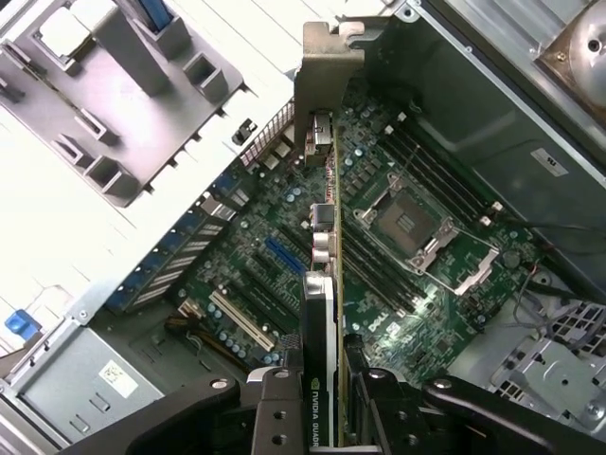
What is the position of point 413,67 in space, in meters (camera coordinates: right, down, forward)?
(0.102, -0.151, 0.340)

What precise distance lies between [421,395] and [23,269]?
0.47 m

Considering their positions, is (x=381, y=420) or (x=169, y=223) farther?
(x=169, y=223)

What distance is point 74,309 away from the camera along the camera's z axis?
25.3 cm

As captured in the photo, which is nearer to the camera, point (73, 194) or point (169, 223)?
point (169, 223)

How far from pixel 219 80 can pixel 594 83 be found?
431 mm

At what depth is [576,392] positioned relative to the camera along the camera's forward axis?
0.34 metres

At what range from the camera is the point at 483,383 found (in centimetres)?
42.7

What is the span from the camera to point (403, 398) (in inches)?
3.83

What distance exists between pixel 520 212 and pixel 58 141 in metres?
0.51

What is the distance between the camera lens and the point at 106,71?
42.0 centimetres

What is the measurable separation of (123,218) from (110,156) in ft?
0.23

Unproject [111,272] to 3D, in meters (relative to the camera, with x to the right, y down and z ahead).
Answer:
(-0.131, 0.028, 0.254)

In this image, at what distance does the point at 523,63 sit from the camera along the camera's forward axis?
443mm

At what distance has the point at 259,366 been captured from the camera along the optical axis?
0.40m

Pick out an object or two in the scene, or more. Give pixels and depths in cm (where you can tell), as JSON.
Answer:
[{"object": "gpu", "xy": [328, 238]}, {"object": "motherboard", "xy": [283, 283], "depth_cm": 40.7}, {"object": "CPU socket", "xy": [412, 222], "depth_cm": 41.1}]

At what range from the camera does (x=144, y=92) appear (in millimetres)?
415
